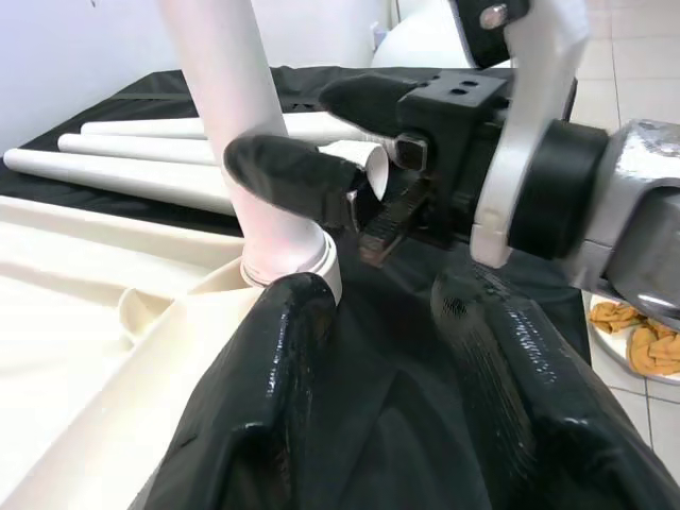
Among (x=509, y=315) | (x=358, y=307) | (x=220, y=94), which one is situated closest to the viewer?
(x=509, y=315)

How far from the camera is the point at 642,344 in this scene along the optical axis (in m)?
0.823

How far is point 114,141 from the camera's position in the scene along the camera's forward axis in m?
0.392

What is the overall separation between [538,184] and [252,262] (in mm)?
143

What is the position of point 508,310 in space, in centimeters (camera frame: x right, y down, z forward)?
(2.7, 0.9, 7.1)

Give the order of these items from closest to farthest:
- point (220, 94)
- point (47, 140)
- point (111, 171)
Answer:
point (220, 94)
point (111, 171)
point (47, 140)

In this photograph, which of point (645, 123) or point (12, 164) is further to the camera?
point (12, 164)

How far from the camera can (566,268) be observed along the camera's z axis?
140 millimetres

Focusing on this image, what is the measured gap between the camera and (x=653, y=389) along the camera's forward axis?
0.836 meters

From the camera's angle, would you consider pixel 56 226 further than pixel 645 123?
Yes

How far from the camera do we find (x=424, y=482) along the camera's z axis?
0.178 m

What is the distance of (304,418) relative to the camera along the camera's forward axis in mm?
72

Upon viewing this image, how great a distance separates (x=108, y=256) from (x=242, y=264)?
11.6 cm

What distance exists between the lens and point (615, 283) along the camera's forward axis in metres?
0.131

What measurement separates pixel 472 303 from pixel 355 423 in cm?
14.3

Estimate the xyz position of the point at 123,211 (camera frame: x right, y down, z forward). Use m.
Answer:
(-0.172, -0.032, 0.336)

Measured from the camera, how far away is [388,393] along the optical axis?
0.686 ft

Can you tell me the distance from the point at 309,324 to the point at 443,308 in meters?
0.031

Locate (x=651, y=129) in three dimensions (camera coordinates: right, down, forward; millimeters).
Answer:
(88, -36, 123)

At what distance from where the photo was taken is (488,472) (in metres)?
0.072

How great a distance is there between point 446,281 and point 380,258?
0.054m

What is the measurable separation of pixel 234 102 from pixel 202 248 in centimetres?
11.1

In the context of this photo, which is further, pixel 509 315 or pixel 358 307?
pixel 358 307
